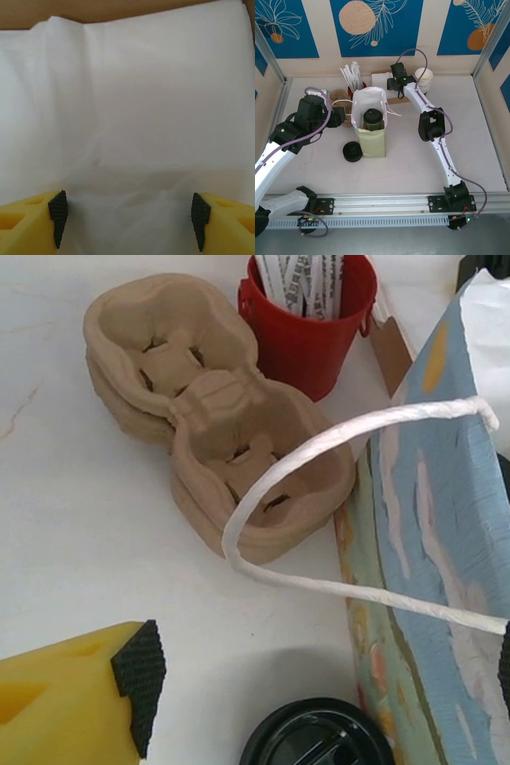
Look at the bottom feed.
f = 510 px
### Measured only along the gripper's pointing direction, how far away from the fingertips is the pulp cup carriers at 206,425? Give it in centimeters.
23.8 centimeters

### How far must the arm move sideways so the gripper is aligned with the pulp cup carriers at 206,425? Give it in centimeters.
7.8 centimeters to the left

